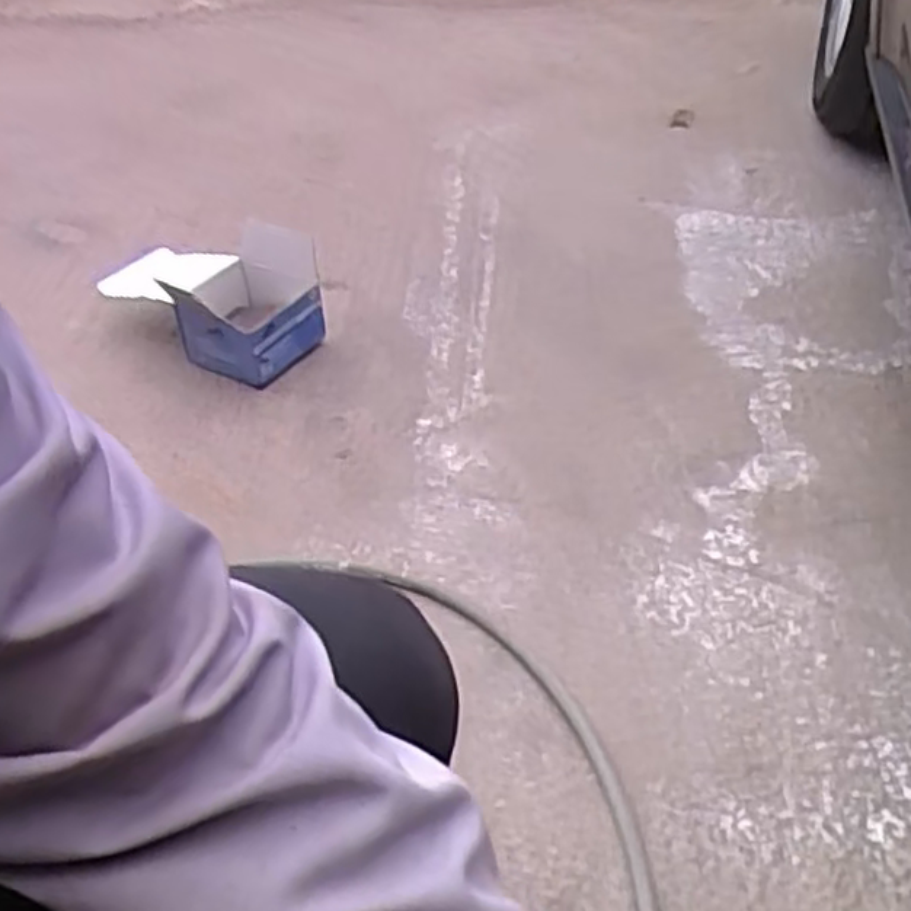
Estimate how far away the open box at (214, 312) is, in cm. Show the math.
Edges: (97, 287), (321, 289)
Physical span ≈ 29.3 cm
Span in the image = √((321 − 97)² + (289 − 287)²) = 224 px
Focal length ≈ 970 px
Distance from the camera = focal length × physical span ÷ span in the image = 970 × 29.3 ÷ 224 = 126.9 cm
